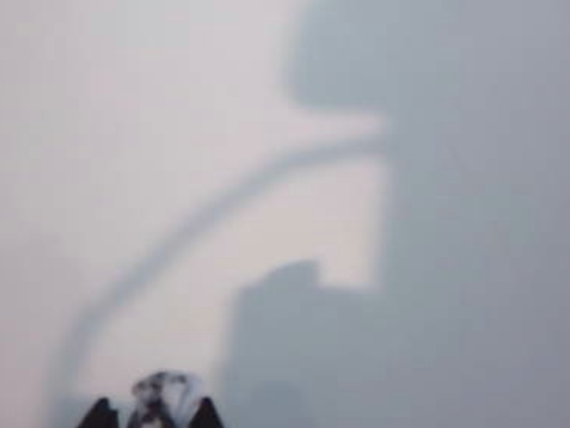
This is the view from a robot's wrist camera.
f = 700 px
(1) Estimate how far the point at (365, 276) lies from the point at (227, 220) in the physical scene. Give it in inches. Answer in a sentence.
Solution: The Euclidean distance from the point at (227, 220) to the point at (365, 276) measures 1.3 in.
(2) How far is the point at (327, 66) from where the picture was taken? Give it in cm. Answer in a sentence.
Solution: The range from the camera to the point at (327, 66) is 15.3 cm.
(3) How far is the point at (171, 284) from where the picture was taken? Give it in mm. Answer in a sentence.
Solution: The z-distance from the camera to the point at (171, 284) is 164 mm.
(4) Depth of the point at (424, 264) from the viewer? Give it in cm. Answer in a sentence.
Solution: Measured from the camera, the point at (424, 264) is 15.2 cm away.
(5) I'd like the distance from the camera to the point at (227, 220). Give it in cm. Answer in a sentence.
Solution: The depth of the point at (227, 220) is 16.0 cm.
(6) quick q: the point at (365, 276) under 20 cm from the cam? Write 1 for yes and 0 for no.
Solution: 1
